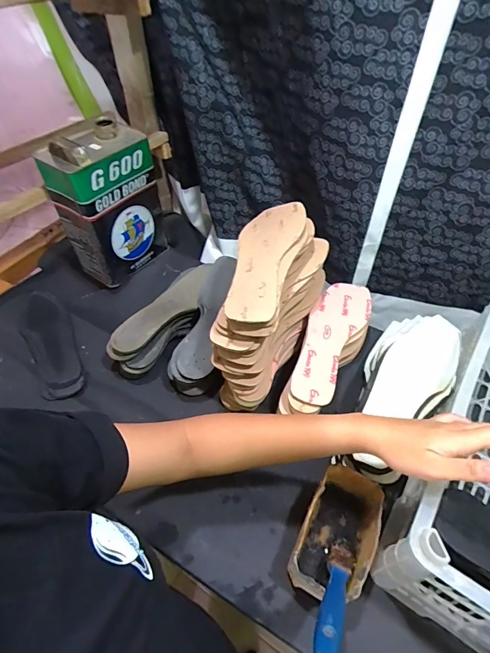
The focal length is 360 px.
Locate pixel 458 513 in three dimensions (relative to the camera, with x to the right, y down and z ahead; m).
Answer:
(0.206, 0.180, 0.347)

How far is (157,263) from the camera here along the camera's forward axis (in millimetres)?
737

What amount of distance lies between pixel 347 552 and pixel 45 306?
23.50 inches

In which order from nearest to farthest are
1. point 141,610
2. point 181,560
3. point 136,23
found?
point 141,610 → point 181,560 → point 136,23

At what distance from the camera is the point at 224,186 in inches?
30.47

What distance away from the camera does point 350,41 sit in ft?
1.67

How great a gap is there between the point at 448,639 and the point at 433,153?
63.6cm

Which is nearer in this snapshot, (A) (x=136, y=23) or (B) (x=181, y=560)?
(B) (x=181, y=560)

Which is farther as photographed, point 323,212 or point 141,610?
point 323,212

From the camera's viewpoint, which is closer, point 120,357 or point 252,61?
point 120,357

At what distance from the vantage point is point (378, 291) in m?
0.76

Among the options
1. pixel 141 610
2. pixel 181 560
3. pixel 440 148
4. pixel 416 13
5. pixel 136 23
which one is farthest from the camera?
pixel 136 23

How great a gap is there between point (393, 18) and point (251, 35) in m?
0.26

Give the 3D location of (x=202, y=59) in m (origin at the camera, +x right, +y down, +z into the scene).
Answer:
(-0.075, -0.473, 0.638)

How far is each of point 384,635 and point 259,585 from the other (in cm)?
13.8

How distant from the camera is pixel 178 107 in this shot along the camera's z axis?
2.449 ft

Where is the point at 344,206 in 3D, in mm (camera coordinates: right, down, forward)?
(182, -220, 658)

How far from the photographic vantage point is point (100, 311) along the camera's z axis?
0.70 meters

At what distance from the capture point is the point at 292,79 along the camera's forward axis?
62.1 centimetres

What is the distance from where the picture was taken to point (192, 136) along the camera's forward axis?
0.72 m

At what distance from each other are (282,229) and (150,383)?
0.31 meters

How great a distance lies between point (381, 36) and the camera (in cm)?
49.2

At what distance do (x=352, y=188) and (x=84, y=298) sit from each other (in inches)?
21.46
